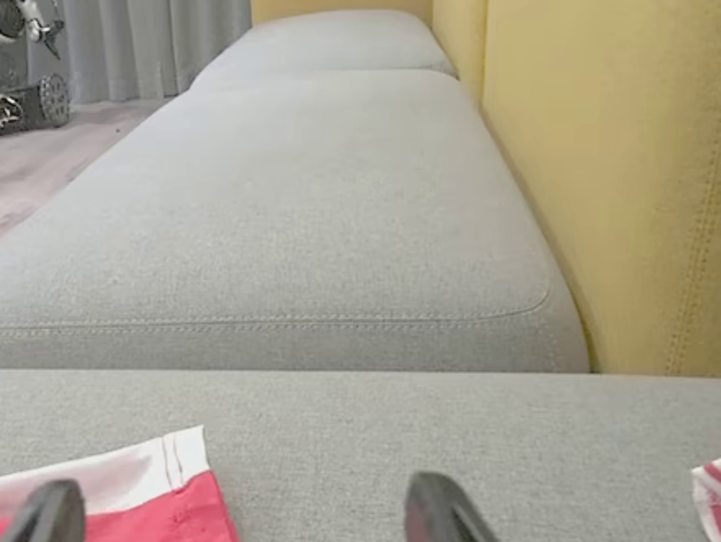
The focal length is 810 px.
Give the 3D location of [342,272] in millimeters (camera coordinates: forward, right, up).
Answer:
(660, -15, -2)

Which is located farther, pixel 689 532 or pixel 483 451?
pixel 483 451

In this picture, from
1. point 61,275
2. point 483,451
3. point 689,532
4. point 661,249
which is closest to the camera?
point 689,532

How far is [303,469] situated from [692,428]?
181 mm

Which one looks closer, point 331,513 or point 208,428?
point 331,513

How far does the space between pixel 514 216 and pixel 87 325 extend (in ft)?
1.335

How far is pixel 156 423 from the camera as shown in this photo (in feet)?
1.277

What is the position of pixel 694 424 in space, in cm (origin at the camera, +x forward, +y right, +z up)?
(39.2, 15.3, -7.2)

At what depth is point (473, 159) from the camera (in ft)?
3.215

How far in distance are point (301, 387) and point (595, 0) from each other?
49.5cm

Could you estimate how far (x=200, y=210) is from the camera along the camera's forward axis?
77.2 centimetres

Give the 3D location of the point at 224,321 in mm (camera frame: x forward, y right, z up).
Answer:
(623, -105, -38)

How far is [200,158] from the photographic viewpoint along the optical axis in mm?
961

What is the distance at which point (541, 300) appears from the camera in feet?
2.166

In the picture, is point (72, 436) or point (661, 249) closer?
point (72, 436)

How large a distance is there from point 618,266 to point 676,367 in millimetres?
92

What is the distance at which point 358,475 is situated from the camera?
0.336 m

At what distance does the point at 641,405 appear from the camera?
413 millimetres

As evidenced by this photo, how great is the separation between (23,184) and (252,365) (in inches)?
83.60

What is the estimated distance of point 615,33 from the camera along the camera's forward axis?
0.698 metres

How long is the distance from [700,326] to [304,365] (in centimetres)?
27.1

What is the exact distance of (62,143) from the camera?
302.9cm

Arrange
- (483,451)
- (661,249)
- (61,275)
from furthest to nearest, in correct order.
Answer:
(61,275)
(661,249)
(483,451)
